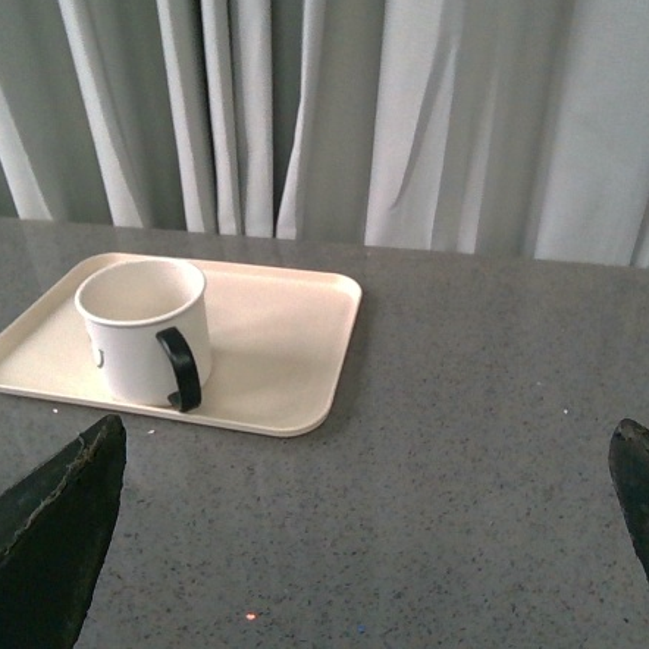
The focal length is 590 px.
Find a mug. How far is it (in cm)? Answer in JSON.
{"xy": [141, 307], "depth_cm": 48.3}
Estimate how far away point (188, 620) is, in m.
0.311
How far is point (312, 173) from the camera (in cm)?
65.4
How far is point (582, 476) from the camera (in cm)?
39.2
